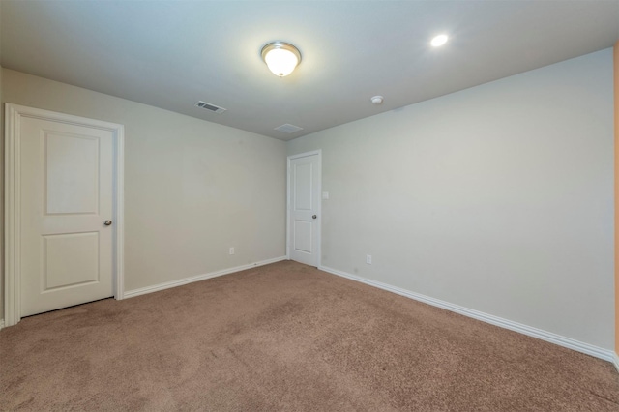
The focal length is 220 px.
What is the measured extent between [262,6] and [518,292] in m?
3.16

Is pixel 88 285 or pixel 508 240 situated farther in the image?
pixel 88 285

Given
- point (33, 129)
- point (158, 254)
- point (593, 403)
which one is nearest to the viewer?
point (593, 403)

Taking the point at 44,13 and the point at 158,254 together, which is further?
the point at 158,254

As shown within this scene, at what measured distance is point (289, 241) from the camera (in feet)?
14.8

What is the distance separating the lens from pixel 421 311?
245 cm

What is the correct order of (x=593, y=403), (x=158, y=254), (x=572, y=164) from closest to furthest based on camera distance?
(x=593, y=403) < (x=572, y=164) < (x=158, y=254)

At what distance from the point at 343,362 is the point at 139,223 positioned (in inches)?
112

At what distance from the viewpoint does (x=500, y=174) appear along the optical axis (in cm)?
220

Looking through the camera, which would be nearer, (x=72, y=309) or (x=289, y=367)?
(x=289, y=367)

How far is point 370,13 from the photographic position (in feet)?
4.78

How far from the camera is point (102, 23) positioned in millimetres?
1565

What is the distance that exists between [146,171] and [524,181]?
13.7 ft

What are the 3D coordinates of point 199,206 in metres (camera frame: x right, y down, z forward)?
(-1.66, 0.01, 3.37)

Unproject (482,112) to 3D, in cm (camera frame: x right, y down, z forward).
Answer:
(178, -96, 229)

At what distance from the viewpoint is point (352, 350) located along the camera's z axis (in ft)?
5.92

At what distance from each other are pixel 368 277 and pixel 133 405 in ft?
8.92

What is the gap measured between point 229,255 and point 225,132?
6.65 feet

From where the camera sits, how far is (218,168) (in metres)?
3.54

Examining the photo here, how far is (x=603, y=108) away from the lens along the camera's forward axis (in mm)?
1762

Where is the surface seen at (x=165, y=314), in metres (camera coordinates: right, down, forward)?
(-1.51, 1.14, 2.34)

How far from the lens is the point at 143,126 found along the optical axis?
2.84 metres

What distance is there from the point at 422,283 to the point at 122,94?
419cm
